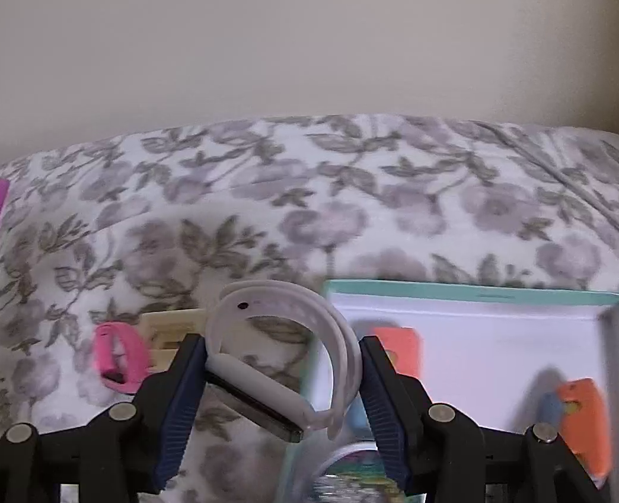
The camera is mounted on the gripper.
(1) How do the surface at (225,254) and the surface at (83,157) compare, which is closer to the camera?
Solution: the surface at (225,254)
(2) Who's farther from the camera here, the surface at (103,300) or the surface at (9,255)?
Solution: the surface at (9,255)
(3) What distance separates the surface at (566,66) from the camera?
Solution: approximately 0.304m
